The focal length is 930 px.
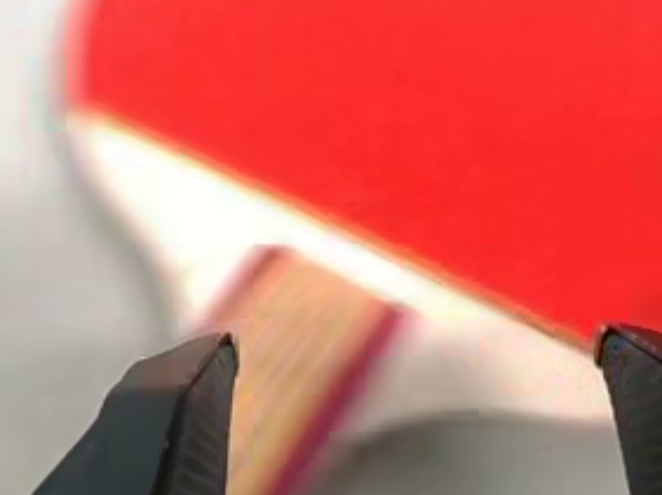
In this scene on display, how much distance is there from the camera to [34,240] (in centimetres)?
16.7

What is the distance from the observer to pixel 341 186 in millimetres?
150

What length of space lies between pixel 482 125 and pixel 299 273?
39 millimetres

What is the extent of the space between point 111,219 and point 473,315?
0.071m

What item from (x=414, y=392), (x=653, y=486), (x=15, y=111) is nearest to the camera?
(x=653, y=486)

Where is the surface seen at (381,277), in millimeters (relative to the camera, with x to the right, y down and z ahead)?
(8, 5, 142)

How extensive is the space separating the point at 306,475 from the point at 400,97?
0.066m

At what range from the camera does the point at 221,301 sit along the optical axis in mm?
142

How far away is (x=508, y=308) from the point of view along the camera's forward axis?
138 mm

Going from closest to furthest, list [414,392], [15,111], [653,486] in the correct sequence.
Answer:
[653,486] < [414,392] < [15,111]

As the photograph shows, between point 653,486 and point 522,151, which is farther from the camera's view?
point 522,151

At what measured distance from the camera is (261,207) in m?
0.149

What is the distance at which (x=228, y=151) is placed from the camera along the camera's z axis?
15.4 centimetres

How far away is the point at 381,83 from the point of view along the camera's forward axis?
0.158 metres

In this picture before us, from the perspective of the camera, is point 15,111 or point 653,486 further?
point 15,111

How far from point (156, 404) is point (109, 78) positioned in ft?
0.313

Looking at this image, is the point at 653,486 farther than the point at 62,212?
No

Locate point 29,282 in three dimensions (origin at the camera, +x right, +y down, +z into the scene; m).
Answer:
(-0.053, 0.006, 0.162)

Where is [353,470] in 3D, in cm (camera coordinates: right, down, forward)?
(0.3, 3.3, 13.7)

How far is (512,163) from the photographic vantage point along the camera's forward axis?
0.489 feet

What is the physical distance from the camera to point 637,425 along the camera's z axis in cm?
9.5

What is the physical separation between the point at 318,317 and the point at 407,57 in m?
0.050
